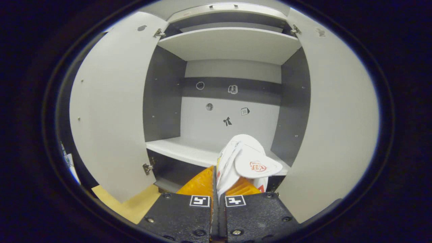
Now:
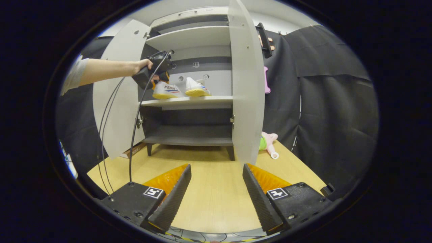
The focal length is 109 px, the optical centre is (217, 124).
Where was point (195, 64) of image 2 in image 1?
[232, 89]
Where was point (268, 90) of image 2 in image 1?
hidden
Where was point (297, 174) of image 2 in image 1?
out of view
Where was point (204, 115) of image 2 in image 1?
hidden
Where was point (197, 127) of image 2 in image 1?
hidden
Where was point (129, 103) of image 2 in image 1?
[131, 149]
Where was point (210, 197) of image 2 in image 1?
out of view
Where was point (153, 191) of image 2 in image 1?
on the gripper
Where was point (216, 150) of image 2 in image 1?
hidden
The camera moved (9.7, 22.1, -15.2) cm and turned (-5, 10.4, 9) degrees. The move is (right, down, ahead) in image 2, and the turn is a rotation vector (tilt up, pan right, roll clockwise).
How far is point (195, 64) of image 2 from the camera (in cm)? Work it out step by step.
Same point in image 1: (232, 89)
Lens distortion: too large to triangulate
Depth by eye ~ 60.7 cm
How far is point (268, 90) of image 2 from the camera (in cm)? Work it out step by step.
Same point in image 1: hidden, so can't triangulate
Depth by eye ~ 82.4 cm
